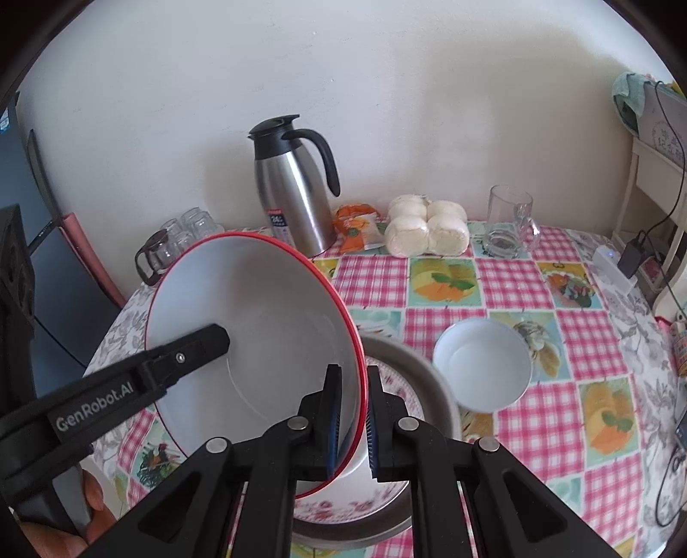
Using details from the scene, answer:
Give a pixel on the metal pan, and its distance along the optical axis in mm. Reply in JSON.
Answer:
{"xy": [434, 374], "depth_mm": 249}

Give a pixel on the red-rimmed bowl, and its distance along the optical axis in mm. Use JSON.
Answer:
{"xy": [258, 326], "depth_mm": 143}

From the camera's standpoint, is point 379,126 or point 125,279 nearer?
point 379,126

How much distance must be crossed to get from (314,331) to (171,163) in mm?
785

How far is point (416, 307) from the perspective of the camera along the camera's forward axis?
0.383m

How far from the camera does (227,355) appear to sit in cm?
14.5

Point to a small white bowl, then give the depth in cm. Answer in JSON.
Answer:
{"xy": [481, 365], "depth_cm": 27.2}

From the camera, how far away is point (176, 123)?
471 millimetres

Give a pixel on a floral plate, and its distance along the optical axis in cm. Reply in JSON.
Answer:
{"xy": [387, 504], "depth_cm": 16.8}

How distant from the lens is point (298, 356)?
5.42 inches

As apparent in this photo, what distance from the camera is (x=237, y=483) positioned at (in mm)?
58

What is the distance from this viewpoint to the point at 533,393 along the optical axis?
9.95 inches

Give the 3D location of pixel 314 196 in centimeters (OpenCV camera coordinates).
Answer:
(-6.2, -19.2, 45.0)

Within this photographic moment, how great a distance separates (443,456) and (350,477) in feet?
0.647

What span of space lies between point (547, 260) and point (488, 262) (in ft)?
0.439

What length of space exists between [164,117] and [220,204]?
33.5 cm

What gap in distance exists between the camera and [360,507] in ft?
0.584

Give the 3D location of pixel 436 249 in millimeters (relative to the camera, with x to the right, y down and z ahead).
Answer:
(152, -93, 436)

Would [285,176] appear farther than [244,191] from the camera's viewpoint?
No

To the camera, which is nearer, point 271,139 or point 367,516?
point 367,516

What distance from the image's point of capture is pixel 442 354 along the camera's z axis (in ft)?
0.899
